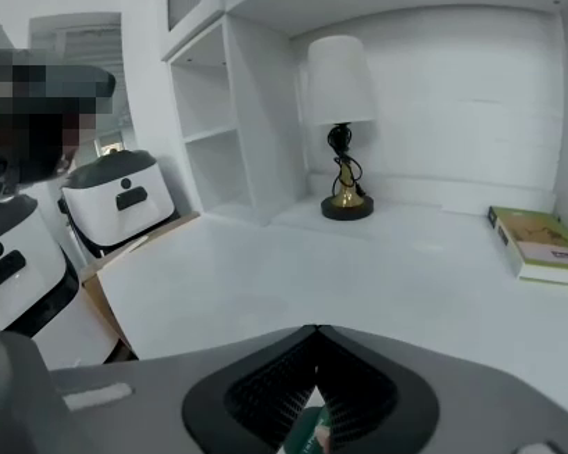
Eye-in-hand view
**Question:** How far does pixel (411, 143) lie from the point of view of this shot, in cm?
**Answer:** 43.7 cm

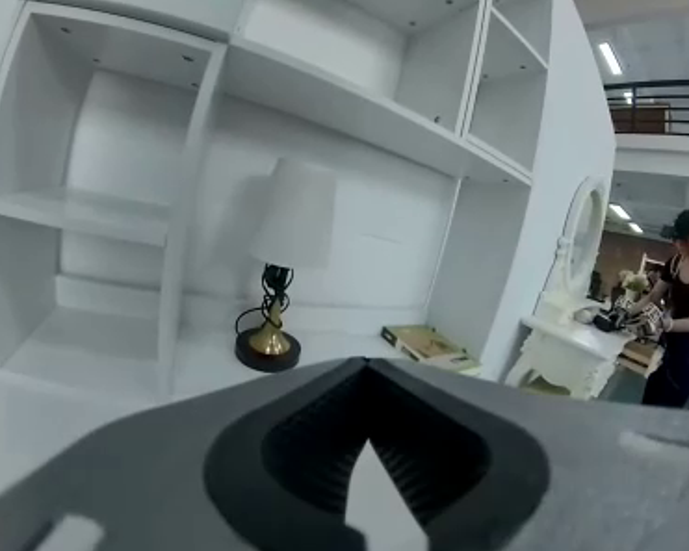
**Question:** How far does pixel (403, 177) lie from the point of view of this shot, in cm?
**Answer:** 70.3 cm

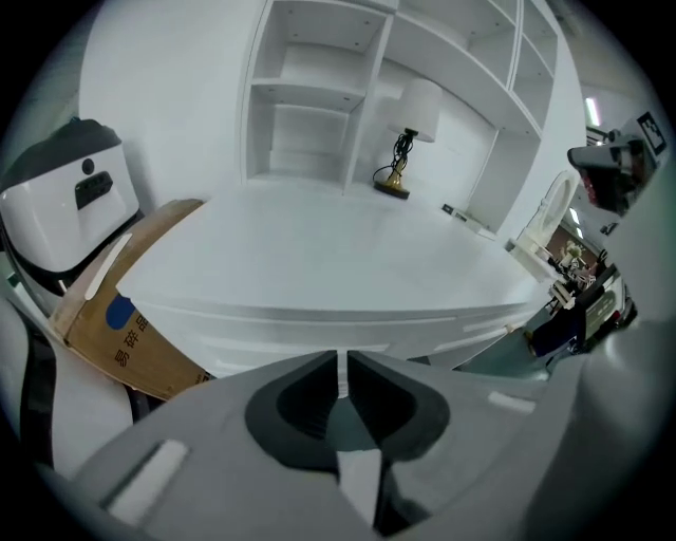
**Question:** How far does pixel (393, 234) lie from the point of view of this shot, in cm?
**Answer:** 27.4 cm

